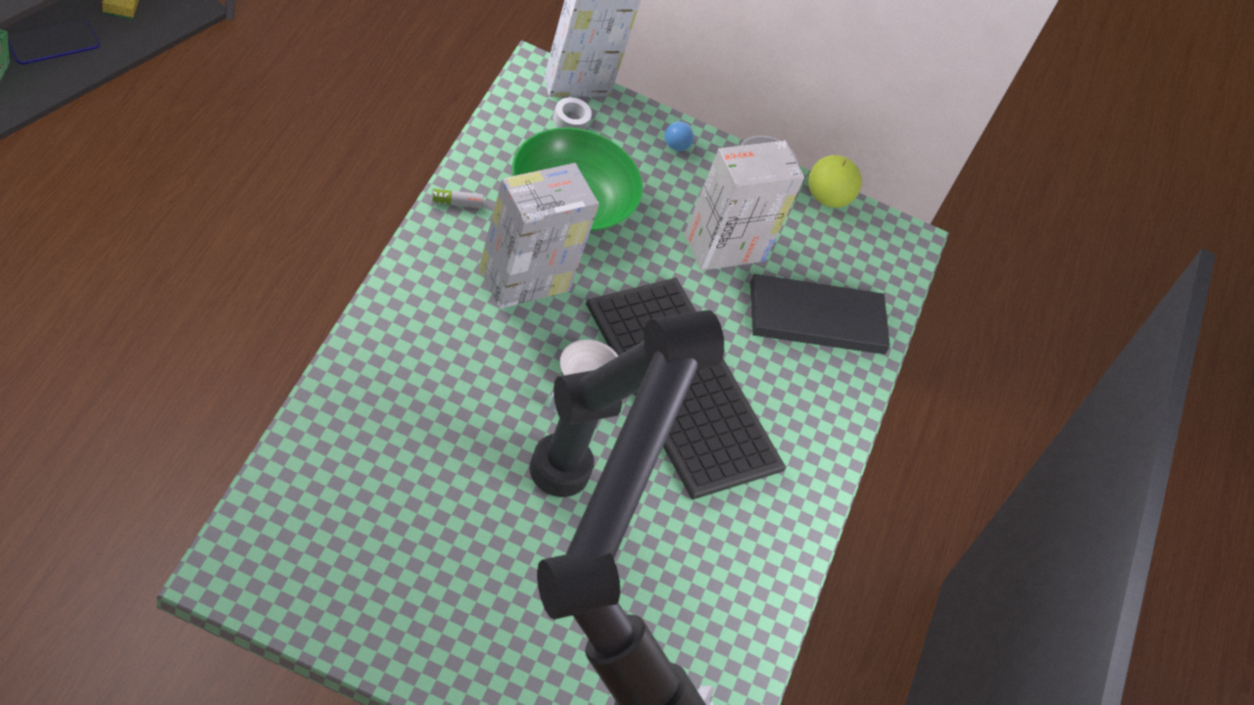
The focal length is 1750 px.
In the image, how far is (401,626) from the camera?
1.889 metres

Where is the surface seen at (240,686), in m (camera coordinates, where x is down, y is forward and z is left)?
(0.501, 2.626, 0.579)

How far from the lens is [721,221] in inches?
86.81

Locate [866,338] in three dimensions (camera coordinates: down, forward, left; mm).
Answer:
(-18, 2255, -308)

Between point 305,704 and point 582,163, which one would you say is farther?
point 305,704

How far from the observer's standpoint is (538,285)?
2.167 metres

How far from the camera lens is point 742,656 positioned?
77.32 inches

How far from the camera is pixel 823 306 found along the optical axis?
89.33 inches

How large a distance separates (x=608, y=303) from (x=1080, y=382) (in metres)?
1.486

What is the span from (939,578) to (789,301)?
3.135 feet

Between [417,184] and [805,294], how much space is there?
1.208 metres

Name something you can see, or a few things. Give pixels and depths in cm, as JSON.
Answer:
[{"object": "keyboard", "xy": [712, 404], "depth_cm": 213.9}, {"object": "box", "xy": [819, 314], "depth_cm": 226.0}]

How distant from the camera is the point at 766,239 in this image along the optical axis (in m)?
2.275

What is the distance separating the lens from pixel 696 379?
2.156 meters

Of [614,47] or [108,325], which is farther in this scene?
[108,325]

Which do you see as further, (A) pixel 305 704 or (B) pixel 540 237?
(A) pixel 305 704

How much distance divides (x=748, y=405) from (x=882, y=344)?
0.218m

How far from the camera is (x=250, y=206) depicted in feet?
10.369
